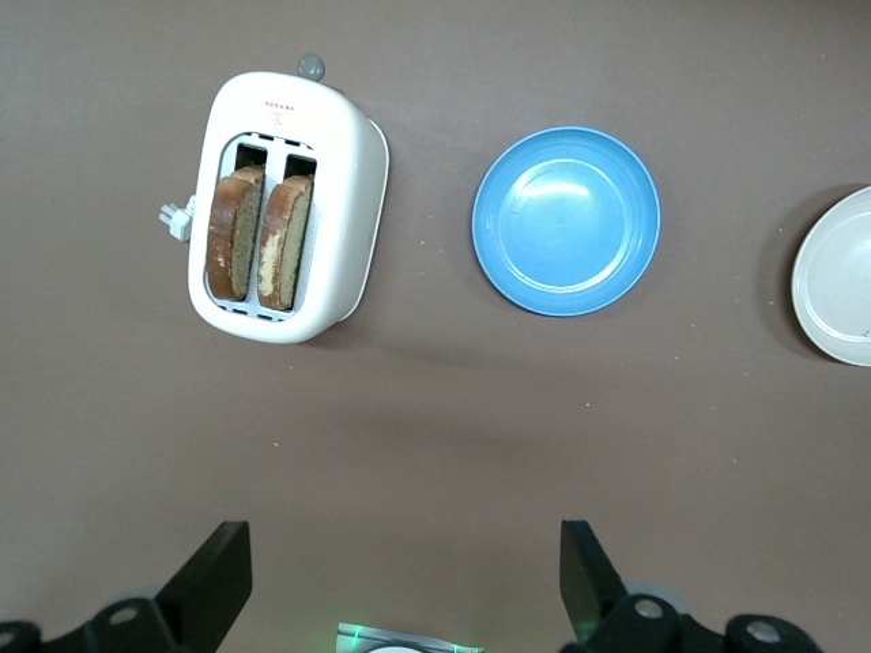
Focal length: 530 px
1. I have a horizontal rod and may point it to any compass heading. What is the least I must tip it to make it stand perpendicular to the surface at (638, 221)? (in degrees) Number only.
73
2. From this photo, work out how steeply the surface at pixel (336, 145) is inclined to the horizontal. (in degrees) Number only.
6
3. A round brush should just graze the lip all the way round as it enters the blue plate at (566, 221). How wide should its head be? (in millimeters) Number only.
186
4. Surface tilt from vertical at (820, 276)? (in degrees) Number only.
83
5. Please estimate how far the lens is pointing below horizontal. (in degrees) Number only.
79
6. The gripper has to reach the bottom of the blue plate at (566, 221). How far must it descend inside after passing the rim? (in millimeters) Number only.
15
